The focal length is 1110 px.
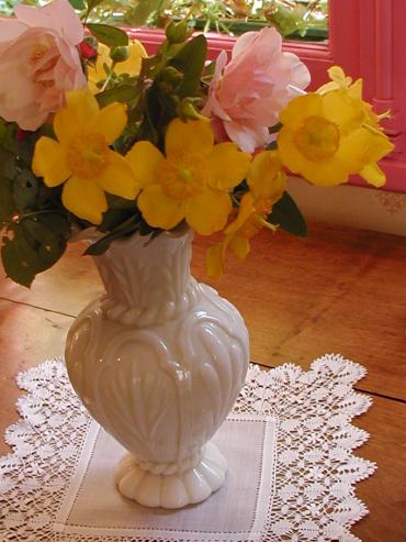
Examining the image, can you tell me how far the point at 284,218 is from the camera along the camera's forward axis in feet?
2.68

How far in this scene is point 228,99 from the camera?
2.50 ft

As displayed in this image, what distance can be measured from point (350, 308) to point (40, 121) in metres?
0.63

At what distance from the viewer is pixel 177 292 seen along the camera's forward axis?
2.89ft

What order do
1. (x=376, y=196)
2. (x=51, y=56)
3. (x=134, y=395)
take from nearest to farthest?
1. (x=51, y=56)
2. (x=134, y=395)
3. (x=376, y=196)

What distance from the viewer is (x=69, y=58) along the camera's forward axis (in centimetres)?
71

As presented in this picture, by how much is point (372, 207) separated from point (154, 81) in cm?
79

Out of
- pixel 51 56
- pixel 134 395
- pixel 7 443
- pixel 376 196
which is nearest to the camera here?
pixel 51 56

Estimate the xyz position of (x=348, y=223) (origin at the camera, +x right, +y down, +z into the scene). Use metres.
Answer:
(0.20, -0.07, 1.54)

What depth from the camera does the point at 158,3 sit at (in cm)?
83

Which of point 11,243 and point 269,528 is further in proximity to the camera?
point 269,528

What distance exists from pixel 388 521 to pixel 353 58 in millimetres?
708

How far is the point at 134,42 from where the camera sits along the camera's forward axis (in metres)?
0.86

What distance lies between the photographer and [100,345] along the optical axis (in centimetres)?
89

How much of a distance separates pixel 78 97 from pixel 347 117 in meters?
0.19

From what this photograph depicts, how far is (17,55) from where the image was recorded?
72 centimetres

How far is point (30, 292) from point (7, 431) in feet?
1.00

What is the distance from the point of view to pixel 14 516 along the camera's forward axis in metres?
0.97

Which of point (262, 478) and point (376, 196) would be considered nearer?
point (262, 478)

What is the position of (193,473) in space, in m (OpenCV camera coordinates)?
(-0.01, 0.18, 0.97)

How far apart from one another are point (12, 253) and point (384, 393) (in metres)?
0.48

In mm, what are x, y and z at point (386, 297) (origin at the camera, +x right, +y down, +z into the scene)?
(215, 31, 1300)

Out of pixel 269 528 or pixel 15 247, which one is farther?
pixel 269 528
